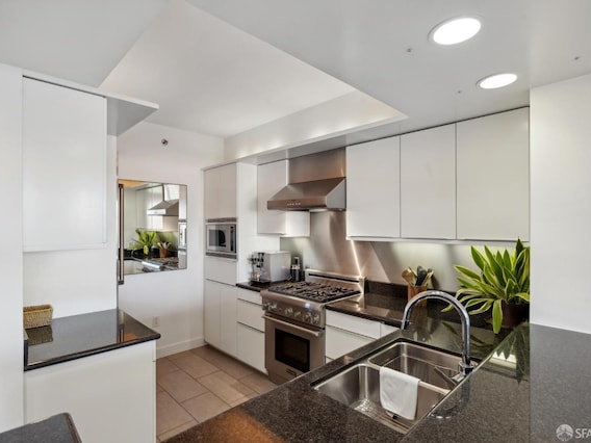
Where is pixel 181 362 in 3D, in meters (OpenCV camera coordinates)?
(-1.27, 1.57, 3.60)

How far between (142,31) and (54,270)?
166cm

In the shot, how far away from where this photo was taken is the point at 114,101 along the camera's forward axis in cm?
182

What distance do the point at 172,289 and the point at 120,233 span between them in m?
1.57

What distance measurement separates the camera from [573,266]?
5.24ft

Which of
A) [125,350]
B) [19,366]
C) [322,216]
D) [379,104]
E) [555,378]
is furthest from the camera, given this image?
[322,216]

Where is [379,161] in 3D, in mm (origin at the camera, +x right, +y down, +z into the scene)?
(684, -489, 2659)

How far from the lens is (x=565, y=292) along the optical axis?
63.8 inches

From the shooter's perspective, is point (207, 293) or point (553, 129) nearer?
point (553, 129)

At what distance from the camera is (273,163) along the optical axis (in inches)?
140

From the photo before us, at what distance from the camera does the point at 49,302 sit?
6.92 ft

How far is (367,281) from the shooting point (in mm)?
2993

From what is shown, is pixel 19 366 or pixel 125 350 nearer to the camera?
pixel 19 366

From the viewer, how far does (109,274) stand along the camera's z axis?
235 cm

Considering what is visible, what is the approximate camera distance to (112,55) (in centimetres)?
154

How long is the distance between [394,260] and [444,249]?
17.4 inches

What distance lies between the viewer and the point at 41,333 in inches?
73.0

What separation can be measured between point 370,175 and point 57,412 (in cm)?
249

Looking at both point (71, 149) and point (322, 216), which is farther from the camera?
point (322, 216)

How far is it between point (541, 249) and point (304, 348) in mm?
1861

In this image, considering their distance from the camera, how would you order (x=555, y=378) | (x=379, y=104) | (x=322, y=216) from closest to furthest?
(x=555, y=378), (x=379, y=104), (x=322, y=216)

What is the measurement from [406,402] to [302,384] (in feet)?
1.46

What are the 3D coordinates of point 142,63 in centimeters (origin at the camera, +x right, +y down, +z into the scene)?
(-113, -116, 238)
